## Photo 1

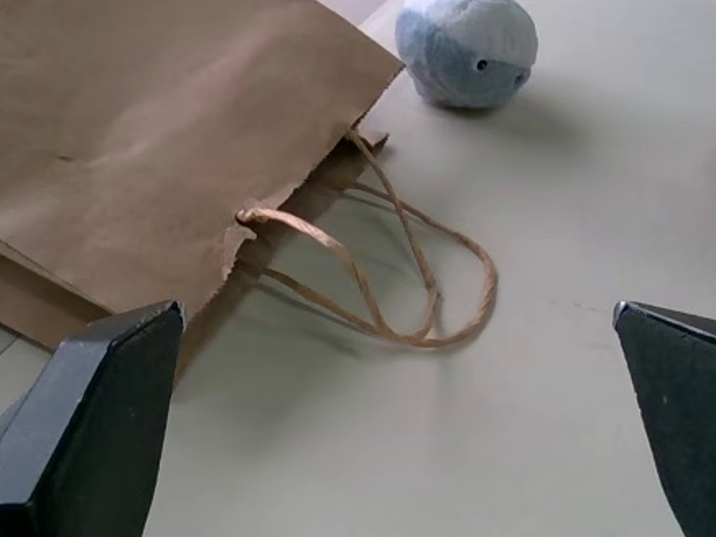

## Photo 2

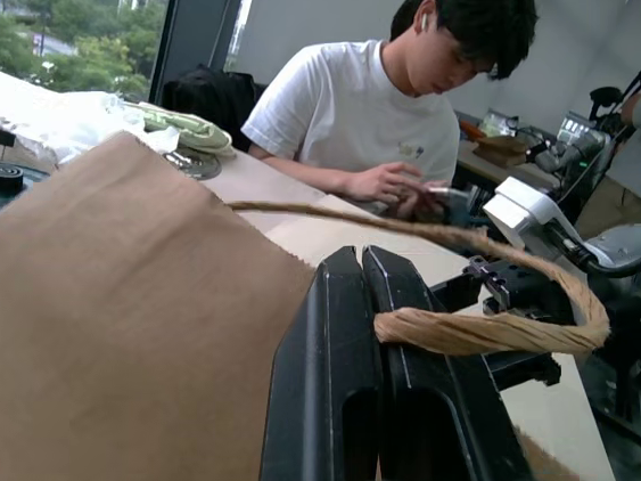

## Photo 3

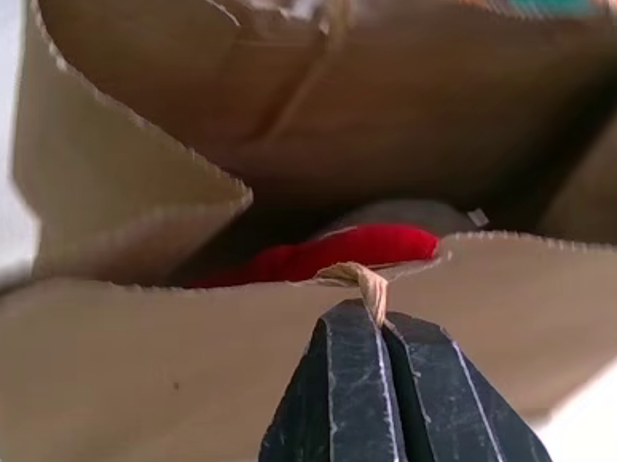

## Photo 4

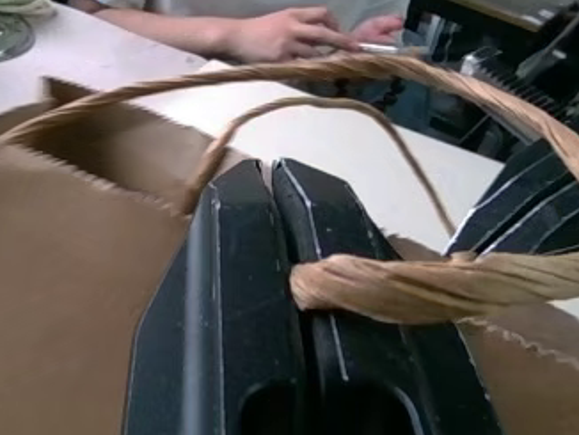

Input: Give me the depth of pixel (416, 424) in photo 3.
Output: 6.5 cm
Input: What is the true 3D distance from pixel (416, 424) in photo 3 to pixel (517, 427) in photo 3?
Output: 1.1 cm
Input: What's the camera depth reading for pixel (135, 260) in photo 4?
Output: 10.0 cm
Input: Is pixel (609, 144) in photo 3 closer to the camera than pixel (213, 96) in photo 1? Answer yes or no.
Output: yes
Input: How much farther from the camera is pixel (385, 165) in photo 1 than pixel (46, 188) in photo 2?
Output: 21.5 cm
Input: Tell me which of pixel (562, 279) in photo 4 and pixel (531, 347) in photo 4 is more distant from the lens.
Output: pixel (531, 347) in photo 4
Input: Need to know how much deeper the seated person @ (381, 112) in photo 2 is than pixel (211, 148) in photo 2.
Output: 18.5 cm
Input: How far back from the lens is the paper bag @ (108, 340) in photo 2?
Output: 10.9 cm
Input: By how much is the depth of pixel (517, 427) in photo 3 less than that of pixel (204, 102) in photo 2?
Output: 83.6 cm
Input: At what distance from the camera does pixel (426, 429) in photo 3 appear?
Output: 6.4 cm
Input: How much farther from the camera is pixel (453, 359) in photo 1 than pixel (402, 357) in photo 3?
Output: 19.1 cm
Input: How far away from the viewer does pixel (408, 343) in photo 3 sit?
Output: 7.8 cm
